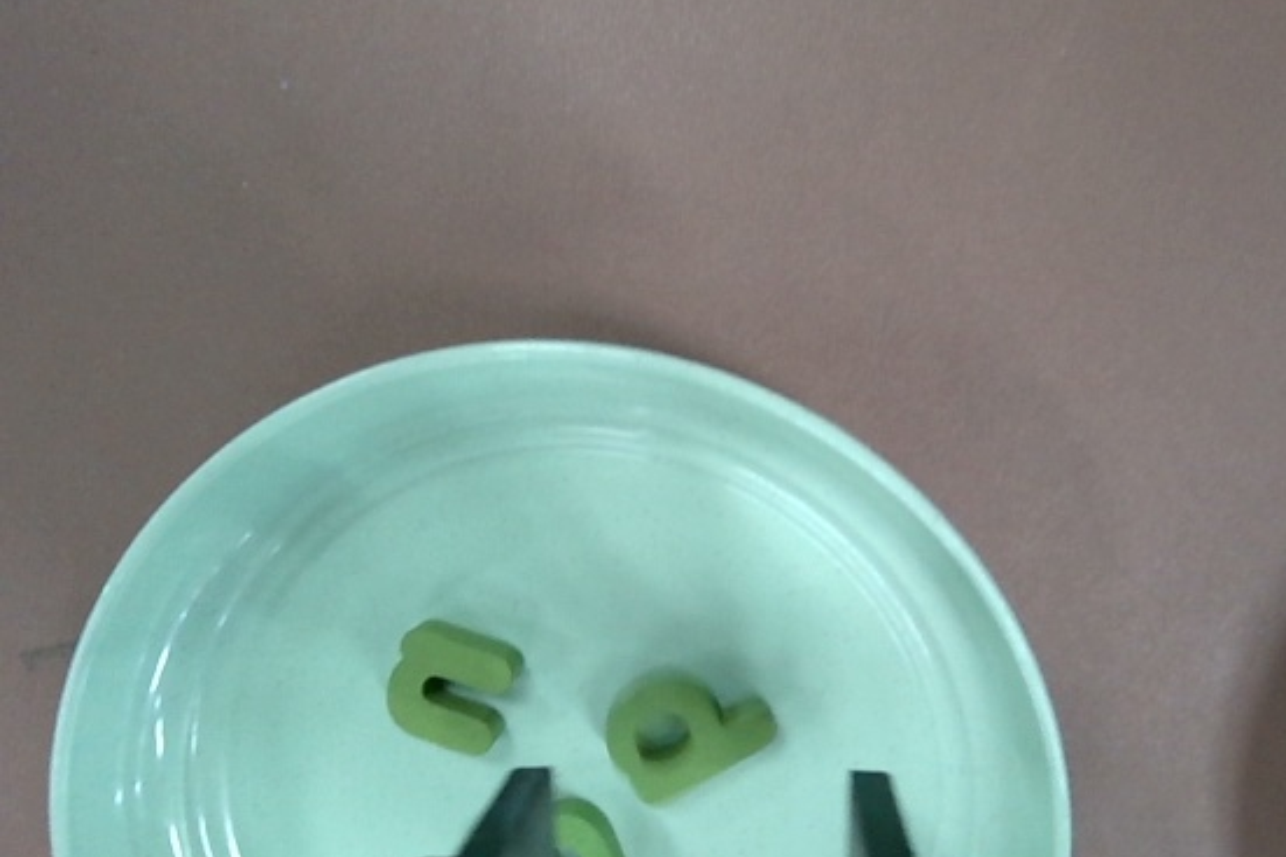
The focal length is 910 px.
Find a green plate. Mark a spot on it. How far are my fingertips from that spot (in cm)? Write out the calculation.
Where the fingertips would meet: at (697, 851), depth ≈ 16.4 cm
Green plate: at (281, 570), depth ≈ 18.5 cm
Forward = object depth - fingertip depth = 18.5 - 16.4 = 2.1 cm
Right of the fingertips ≈ -8.7 cm
Down from the fingertips ≈ -5.0 cm
Total distance = √(forward² + right² + down²) = √(2.1² + (-8.7)² + (-5.0)²) = 10.3 cm
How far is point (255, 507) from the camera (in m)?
0.174
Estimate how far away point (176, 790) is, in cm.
18.8
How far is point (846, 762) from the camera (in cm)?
19.4
